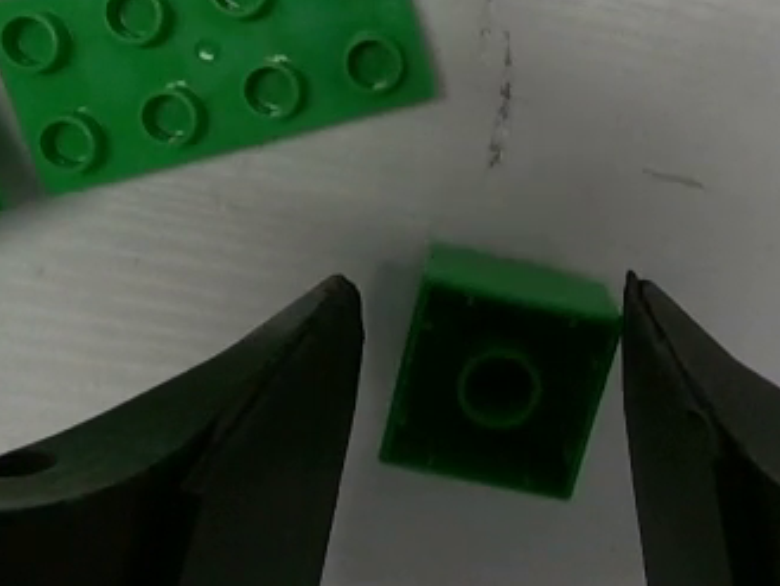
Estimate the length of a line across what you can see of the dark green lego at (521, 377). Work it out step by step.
Physical size ≈ 3.1 cm
Opposite edges: (407, 349), (600, 398)
Size in pixels = √((600 − 407)² + (398 − 349)²) = 199 px
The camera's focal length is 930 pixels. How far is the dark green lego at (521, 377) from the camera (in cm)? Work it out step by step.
Distance = focal length × physical size ÷ size in pixels = 930 × 3.1 ÷ 199 = 14.5 cm
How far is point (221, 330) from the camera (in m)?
0.162
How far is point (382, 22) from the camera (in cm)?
14.3
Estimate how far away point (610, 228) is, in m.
0.164
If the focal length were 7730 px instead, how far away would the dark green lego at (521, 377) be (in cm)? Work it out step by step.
Distance = focal length × physical size ÷ size in pixels = 7730 × 3.1 ÷ 199 = 120.4 cm
